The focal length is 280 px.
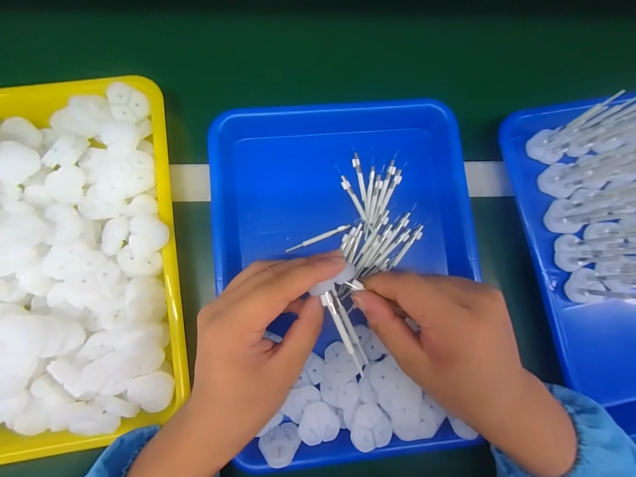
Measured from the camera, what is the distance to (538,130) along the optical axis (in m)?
0.306

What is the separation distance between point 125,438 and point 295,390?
0.138 metres

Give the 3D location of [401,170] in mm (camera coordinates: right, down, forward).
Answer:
(89, -73, 300)

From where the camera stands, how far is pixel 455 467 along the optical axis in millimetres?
270

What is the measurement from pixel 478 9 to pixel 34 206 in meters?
0.802

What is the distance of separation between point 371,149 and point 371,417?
0.260 metres

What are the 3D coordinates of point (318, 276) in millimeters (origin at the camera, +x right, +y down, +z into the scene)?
(0, 25, 185)

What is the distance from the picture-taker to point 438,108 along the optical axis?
28.7 cm

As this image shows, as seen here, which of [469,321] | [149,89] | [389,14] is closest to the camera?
[469,321]

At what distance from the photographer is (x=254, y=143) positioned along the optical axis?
0.294 meters

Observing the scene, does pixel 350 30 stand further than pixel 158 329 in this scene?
Yes

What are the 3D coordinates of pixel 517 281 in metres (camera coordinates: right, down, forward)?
(0.220, 0.048, 0.312)

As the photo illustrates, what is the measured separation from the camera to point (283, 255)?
0.288m

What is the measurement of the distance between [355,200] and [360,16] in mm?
691

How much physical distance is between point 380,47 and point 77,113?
72.4 cm

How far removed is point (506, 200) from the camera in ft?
1.014

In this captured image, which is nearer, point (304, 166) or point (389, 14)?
point (304, 166)

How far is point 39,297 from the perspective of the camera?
10.13 inches

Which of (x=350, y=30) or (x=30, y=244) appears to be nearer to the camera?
(x=30, y=244)

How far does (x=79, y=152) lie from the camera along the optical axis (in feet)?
0.893

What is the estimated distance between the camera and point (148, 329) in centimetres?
24.7

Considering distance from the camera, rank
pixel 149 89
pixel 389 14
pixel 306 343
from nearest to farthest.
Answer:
pixel 306 343 → pixel 149 89 → pixel 389 14

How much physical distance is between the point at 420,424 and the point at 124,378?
25.8 cm
